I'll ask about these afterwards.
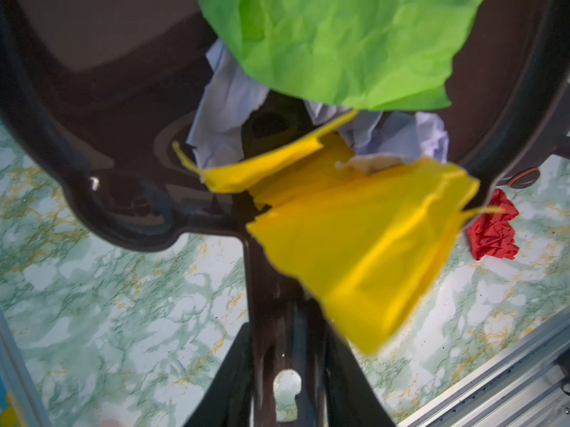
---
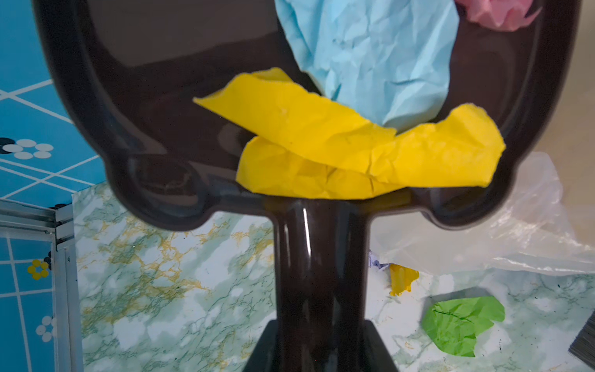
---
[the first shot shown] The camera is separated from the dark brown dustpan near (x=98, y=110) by 73 millimeters.
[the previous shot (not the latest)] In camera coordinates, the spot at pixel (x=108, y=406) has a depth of 384 millimeters.
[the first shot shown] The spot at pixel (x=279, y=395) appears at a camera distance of 63 millimeters.
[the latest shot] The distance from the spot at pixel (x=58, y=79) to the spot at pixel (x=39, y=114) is 345 millimeters.
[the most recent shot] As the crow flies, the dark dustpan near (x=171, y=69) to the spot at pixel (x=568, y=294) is 501 millimeters.
